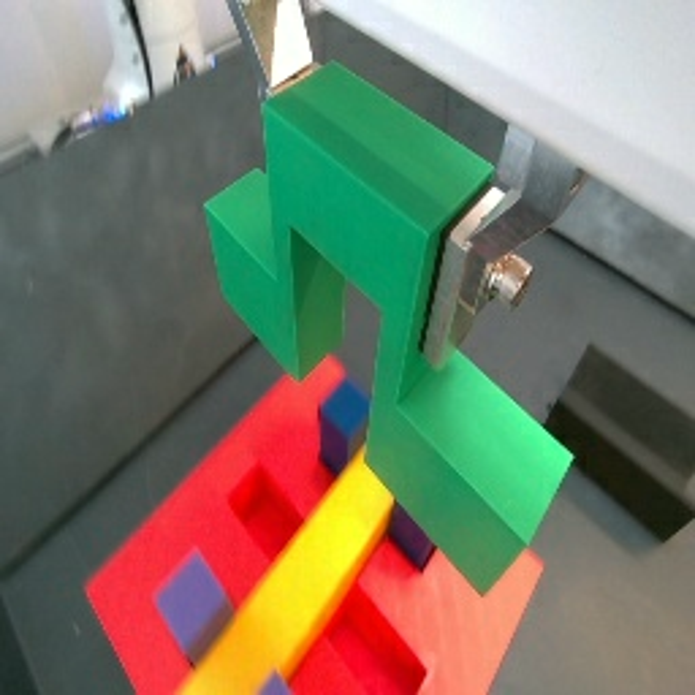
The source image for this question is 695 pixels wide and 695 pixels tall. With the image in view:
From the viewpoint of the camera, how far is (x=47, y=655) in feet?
1.045

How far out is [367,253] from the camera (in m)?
0.129

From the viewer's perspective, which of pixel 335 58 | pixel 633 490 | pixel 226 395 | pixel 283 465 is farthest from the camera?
pixel 335 58

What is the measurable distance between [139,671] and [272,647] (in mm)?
91

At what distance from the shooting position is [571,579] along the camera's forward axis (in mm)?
348

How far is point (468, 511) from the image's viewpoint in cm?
14.6

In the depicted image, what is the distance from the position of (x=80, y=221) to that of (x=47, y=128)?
1.369ft

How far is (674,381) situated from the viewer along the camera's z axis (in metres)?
0.446

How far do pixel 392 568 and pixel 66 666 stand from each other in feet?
0.818

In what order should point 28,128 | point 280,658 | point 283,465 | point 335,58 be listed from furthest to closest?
point 28,128
point 335,58
point 283,465
point 280,658

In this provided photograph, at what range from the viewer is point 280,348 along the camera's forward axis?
0.209m

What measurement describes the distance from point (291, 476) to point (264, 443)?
1.26 inches

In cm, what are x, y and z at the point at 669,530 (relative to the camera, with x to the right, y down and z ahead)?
(27.6, 11.3, 35.2)

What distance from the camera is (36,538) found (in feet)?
1.171

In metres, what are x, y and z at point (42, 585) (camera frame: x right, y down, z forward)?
(-0.242, 0.143, 0.343)

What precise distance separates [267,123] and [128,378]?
12.62 inches

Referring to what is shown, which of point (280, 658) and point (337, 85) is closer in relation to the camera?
point (337, 85)

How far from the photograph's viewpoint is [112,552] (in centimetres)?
35.7

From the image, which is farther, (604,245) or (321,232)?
(604,245)

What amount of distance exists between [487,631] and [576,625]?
0.342ft

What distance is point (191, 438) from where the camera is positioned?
0.411 metres

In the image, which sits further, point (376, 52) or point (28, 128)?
point (28, 128)

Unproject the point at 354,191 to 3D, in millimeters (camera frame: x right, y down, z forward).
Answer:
(4, -34, 122)
